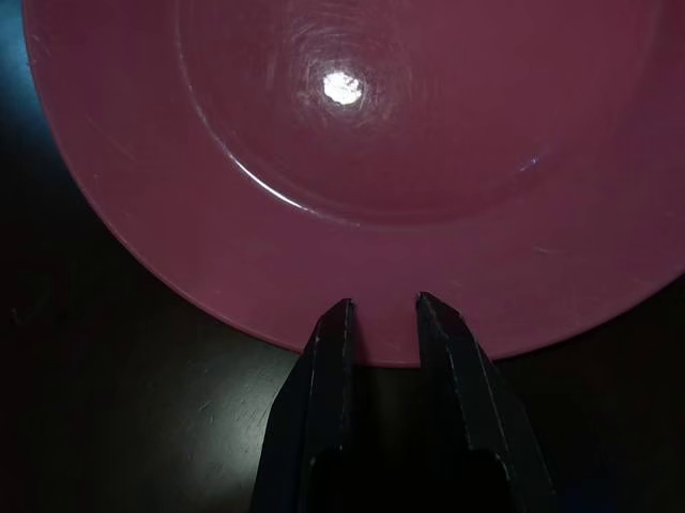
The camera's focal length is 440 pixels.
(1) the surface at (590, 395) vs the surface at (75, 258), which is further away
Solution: Of the surface at (590, 395) and the surface at (75, 258), the one with the larger depth is the surface at (75, 258).
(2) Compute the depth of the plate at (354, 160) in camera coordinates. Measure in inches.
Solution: Looking through the camera, the plate at (354, 160) is about 4.9 in away.
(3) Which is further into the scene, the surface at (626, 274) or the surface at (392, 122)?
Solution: Looking at the surface at (626, 274) and the surface at (392, 122), the one further back is the surface at (392, 122).
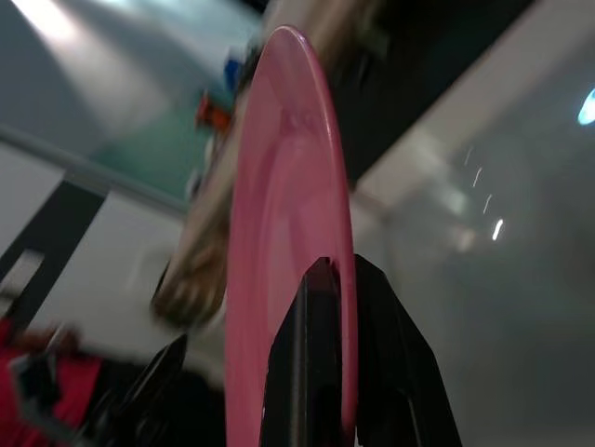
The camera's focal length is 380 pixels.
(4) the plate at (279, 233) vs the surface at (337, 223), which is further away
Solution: Of the plate at (279, 233) and the surface at (337, 223), the one with the larger depth is the plate at (279, 233).
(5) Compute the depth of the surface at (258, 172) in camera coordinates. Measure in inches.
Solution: Looking through the camera, the surface at (258, 172) is about 8.0 in away.
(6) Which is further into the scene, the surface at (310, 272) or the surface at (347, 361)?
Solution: Looking at the surface at (310, 272) and the surface at (347, 361), the one further back is the surface at (310, 272).
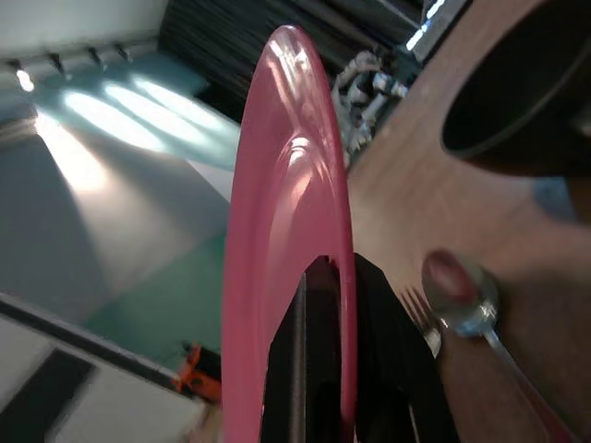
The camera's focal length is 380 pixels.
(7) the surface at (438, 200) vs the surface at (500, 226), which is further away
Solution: Of the surface at (438, 200) and the surface at (500, 226), the one with the larger depth is the surface at (438, 200).
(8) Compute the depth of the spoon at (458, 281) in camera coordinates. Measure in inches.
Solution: Looking through the camera, the spoon at (458, 281) is about 8.8 in away.
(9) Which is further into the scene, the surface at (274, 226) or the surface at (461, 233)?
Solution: Looking at the surface at (274, 226) and the surface at (461, 233), the one further back is the surface at (461, 233).
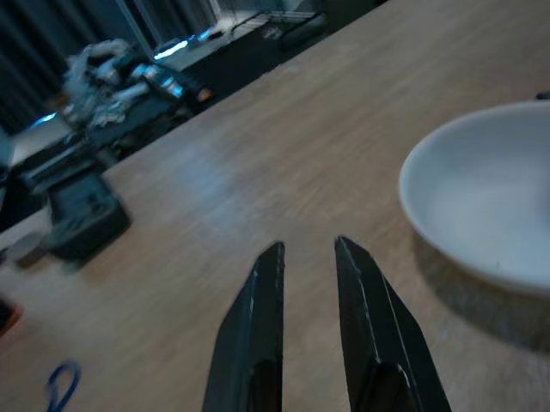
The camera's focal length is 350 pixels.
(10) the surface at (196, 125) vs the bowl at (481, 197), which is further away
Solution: Of the surface at (196, 125) and the bowl at (481, 197), the one with the larger depth is the surface at (196, 125).
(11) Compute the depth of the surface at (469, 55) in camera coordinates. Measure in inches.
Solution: Looking through the camera, the surface at (469, 55) is about 17.7 in away.
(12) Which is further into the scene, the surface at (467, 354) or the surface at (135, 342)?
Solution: Looking at the surface at (467, 354) and the surface at (135, 342), the one further back is the surface at (135, 342).
